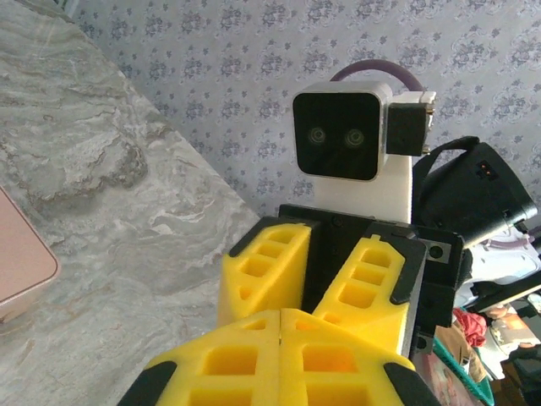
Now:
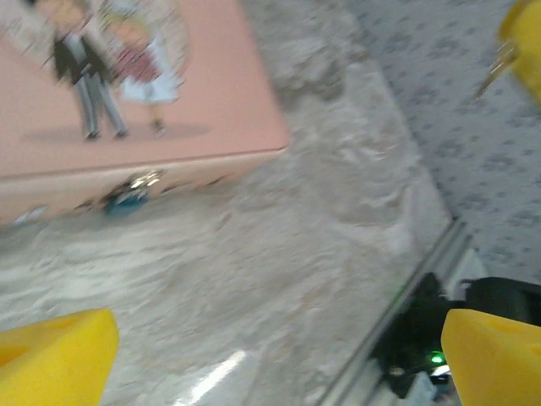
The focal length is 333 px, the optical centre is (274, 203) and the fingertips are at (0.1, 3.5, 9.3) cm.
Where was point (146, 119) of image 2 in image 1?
out of view
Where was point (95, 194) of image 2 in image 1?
out of view
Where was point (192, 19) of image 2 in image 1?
out of view
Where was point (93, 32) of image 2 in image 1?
out of view
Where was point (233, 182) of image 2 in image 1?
[29, 310]
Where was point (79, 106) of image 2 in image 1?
out of view
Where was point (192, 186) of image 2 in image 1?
out of view
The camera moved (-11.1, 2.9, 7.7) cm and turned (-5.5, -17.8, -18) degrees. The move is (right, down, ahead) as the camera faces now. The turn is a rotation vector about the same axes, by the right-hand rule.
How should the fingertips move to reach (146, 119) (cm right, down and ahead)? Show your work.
Match in image 1: out of view, so can't triangulate
Estimated depth ≈ 19.6 cm
Right of the camera = (x - centre x) · depth / focal length = (146 - 274) · 19.6 / 333 = -7.5 cm
Down from the camera = (y - centre y) · depth / focal length = (119 - 203) · 19.6 / 333 = -4.9 cm
Offset = (right, down, depth) - fingertips = (-7.5, -4.9, 19.6) - (0.1, 3.5, 9.3) = (-7.6, -8.4, 10.3) cm
Between the fingers? no
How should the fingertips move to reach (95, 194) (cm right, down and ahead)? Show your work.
Match in image 1: out of view, so can't triangulate
Estimated depth ≈ 20.2 cm
Right of the camera ≈ -11.0 cm
Down from the camera ≈ -0.6 cm
Offset = (right, down, depth) - fingertips = (-11.0, -0.6, 20.2) - (0.1, 3.5, 9.3) = (-11.1, -4.1, 10.9) cm
Between the fingers? no
